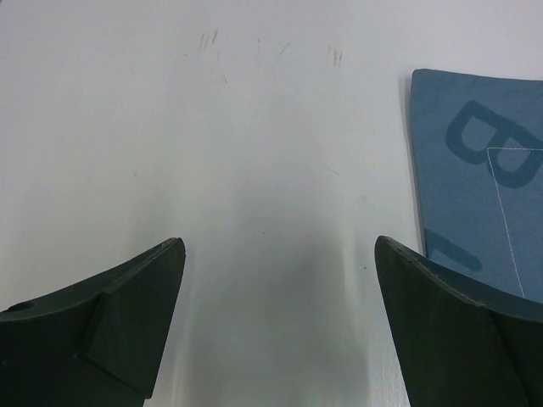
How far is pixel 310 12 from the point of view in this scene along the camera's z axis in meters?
0.247

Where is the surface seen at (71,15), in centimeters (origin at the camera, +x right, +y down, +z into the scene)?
(-15.5, -14.3, 24.8)

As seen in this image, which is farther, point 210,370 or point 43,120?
point 43,120

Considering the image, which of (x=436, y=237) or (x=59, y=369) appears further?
(x=436, y=237)

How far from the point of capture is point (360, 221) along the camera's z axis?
18.4cm

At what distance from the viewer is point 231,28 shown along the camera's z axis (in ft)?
0.791

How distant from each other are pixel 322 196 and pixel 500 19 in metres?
0.200

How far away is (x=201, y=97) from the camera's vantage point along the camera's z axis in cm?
21.8

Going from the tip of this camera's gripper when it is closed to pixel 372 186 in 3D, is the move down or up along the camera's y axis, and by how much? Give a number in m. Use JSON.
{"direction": "up", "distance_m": 0.030}

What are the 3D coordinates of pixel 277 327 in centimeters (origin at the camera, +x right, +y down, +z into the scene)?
(0.1, 6.1, 16.4)

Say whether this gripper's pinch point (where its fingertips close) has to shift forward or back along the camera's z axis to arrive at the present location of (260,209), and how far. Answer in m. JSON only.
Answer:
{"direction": "forward", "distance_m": 0.038}

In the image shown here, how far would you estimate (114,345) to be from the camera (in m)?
0.088

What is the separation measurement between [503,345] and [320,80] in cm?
19.4

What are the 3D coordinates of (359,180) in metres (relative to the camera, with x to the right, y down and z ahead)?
(0.049, -0.014, 0.194)

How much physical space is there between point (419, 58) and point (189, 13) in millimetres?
172

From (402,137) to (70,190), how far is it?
0.202 meters

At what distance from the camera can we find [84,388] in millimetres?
76

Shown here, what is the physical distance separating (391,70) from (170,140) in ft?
0.508

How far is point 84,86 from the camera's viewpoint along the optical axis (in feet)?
0.729

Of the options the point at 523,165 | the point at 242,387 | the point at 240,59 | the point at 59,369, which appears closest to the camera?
the point at 59,369

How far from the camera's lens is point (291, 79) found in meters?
0.223

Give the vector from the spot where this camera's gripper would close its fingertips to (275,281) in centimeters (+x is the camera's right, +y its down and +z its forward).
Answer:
(-0.1, 2.1, 2.3)

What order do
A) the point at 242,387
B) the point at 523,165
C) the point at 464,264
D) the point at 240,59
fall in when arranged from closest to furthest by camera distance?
the point at 242,387
the point at 464,264
the point at 523,165
the point at 240,59

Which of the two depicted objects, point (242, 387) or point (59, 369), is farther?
point (242, 387)

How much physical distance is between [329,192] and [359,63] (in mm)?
101

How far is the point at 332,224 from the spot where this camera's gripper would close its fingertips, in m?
0.047

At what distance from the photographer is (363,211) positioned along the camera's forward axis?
18.6 cm
